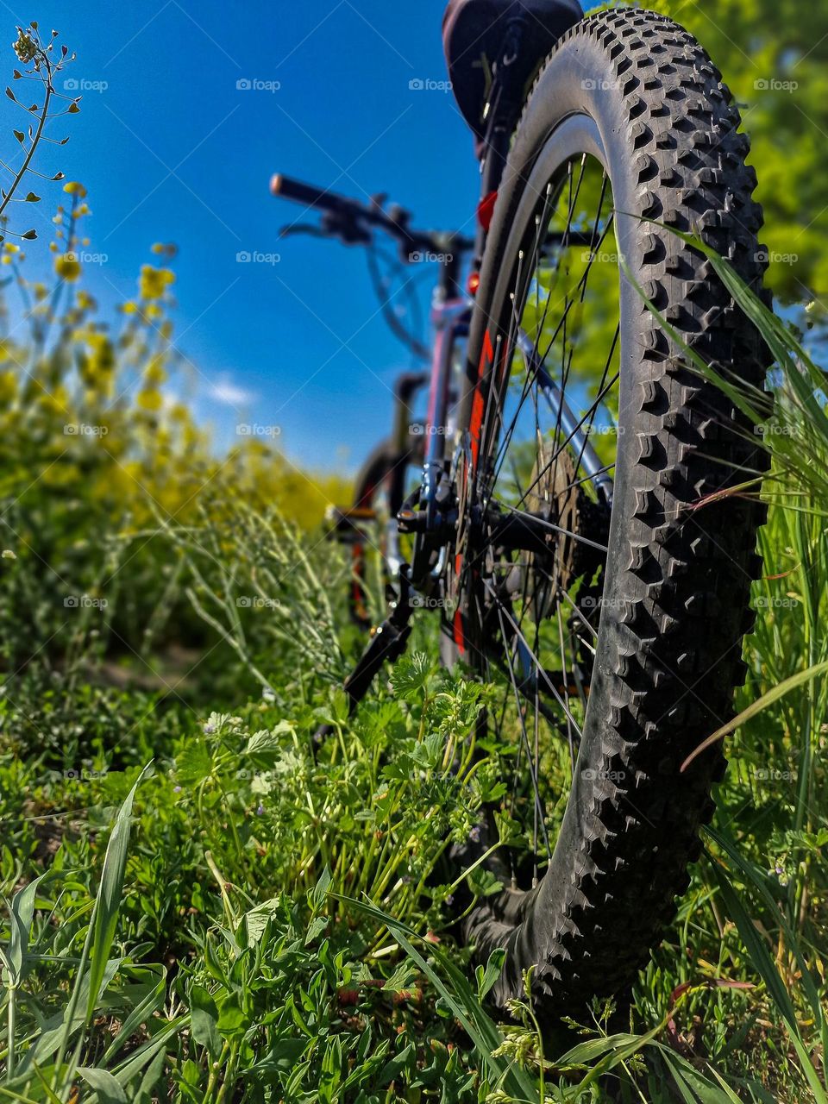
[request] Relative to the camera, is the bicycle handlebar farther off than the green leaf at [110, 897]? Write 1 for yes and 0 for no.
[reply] 1
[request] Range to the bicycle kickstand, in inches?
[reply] Roughly 42.6 inches.
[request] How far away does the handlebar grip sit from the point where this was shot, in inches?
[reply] I'd estimate 62.4 inches.
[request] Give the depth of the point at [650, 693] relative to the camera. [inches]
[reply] It's 30.3 inches away.
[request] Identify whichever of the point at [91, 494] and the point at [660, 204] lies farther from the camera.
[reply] The point at [91, 494] is farther.
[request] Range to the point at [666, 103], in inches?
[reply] I'd estimate 31.9 inches.
